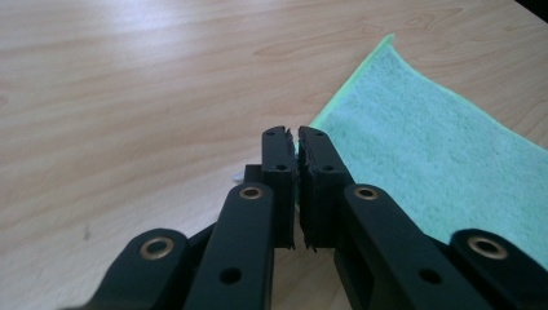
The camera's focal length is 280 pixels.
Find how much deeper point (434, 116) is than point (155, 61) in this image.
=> My estimate is 1.5 inches.
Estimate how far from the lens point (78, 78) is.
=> 6.6 inches from the camera.
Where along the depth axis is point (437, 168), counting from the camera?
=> The camera is 7.8 inches from point (437, 168).
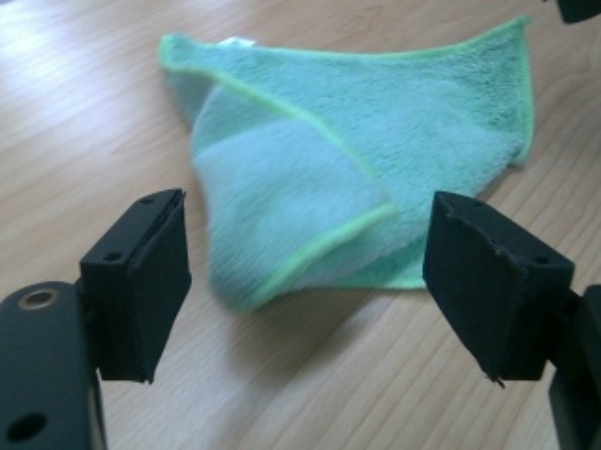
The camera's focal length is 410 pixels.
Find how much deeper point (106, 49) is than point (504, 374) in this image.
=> My estimate is 8.2 inches.
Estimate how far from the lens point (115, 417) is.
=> 6.0 inches from the camera.
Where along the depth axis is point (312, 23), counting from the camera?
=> The camera is 12.8 inches from point (312, 23).
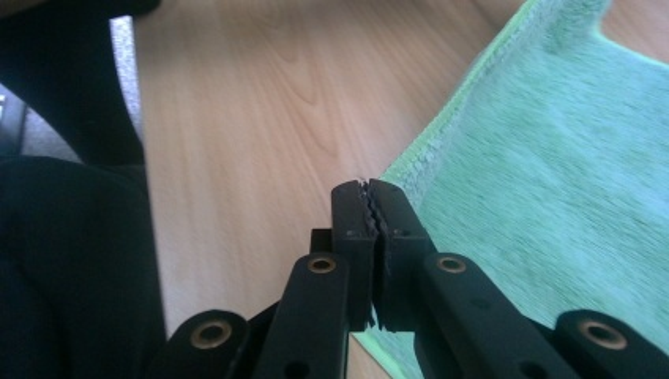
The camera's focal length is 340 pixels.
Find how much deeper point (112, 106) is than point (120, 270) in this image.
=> My estimate is 5.2 inches.
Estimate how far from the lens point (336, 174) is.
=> 7.2 inches from the camera.
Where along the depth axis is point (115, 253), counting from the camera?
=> The camera is 6.9 inches from point (115, 253).
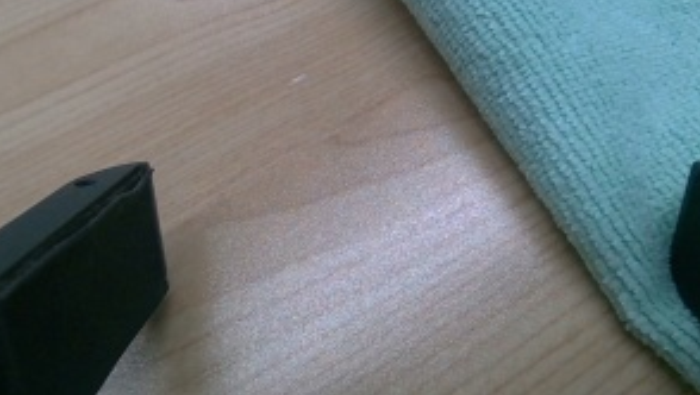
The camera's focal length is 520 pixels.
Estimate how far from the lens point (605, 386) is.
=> 3.5 inches from the camera.
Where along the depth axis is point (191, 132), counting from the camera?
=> The camera is 4.5 inches from point (191, 132).
